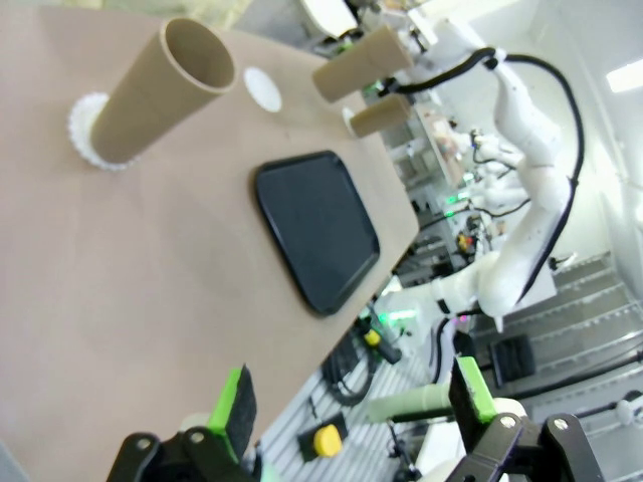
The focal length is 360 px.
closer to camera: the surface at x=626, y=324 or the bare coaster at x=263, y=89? bare coaster at x=263, y=89
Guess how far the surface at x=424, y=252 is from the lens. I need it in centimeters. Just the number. 305.0
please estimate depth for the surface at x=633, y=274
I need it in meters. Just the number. 3.562
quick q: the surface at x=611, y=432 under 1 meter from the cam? Nope.
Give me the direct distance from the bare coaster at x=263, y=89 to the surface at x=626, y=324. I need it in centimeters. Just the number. 496.5
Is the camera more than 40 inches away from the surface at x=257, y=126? Nope.
